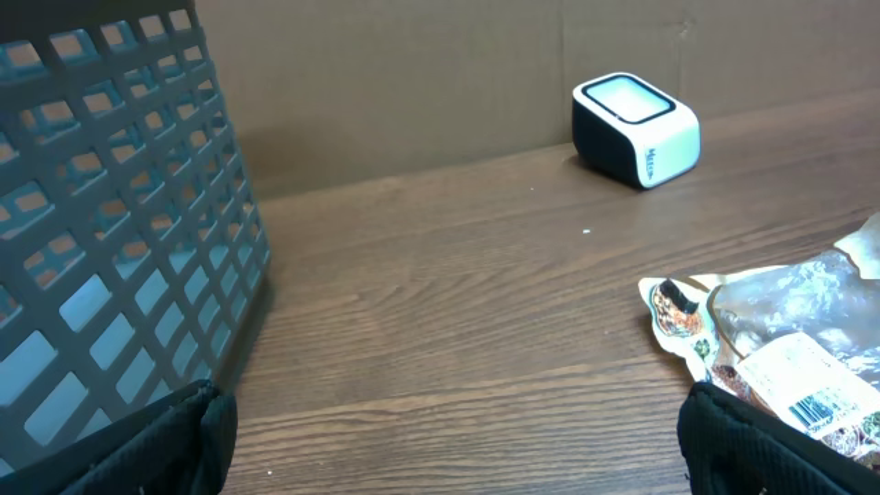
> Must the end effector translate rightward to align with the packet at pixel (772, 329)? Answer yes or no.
Yes.
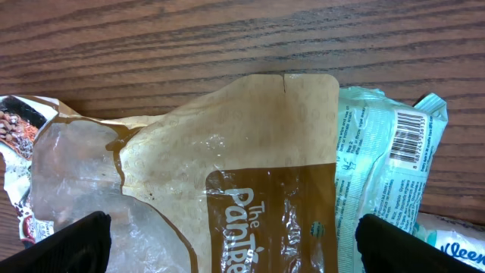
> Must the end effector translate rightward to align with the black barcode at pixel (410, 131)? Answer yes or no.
Yes.
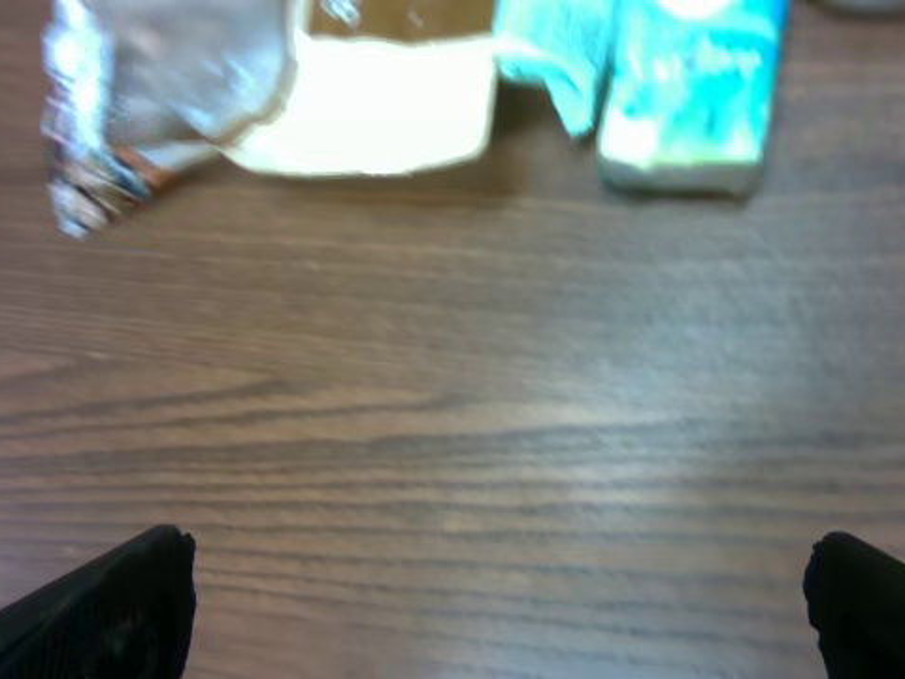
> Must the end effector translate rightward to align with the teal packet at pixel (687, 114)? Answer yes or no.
Yes.
